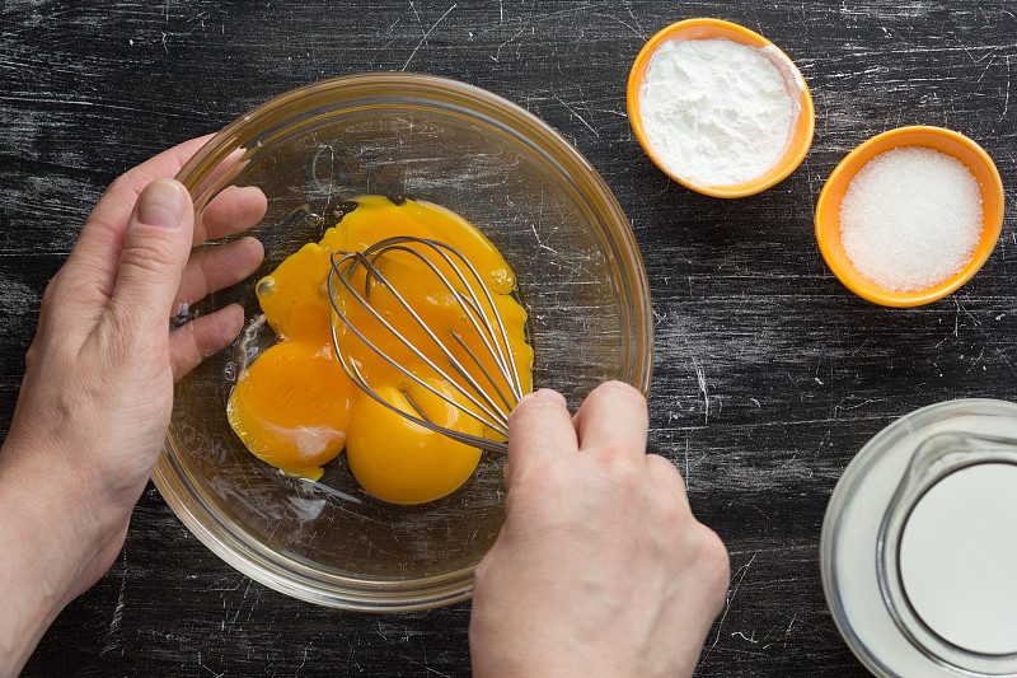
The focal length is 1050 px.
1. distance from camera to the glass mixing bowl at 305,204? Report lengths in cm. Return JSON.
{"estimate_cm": 39.7}
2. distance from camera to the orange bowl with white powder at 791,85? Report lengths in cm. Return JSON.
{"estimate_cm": 39.3}
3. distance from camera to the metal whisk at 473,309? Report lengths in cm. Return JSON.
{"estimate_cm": 39.1}
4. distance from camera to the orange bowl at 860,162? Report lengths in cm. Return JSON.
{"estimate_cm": 39.5}
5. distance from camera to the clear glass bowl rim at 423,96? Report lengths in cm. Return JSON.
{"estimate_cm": 38.9}
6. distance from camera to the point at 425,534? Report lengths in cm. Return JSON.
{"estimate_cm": 39.8}
